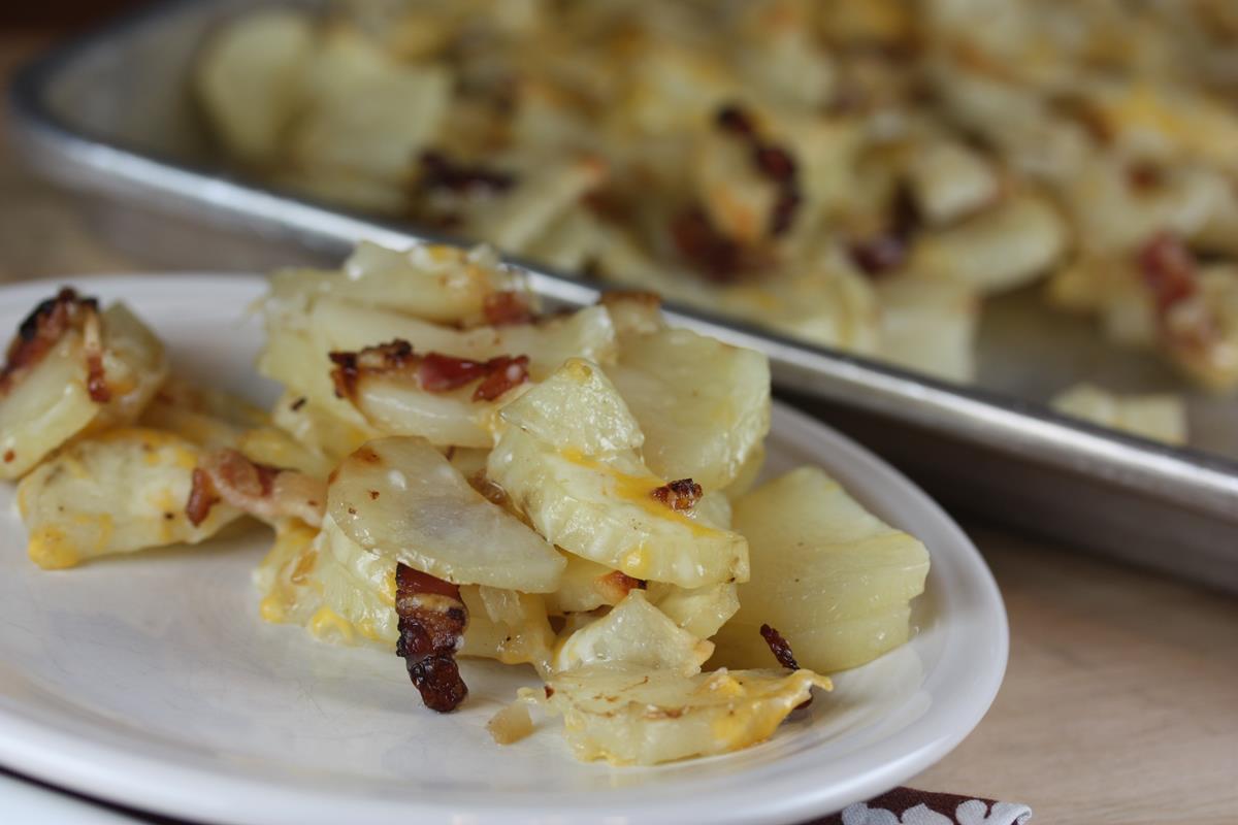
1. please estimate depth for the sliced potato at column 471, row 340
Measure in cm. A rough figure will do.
38
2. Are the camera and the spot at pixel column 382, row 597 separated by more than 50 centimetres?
No
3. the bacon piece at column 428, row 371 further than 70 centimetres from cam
No
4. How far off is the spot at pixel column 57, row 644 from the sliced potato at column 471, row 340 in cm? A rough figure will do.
8
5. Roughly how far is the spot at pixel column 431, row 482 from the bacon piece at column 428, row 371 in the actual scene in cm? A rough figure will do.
2
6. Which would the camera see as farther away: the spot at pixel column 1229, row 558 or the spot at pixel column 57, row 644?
spot at pixel column 1229, row 558
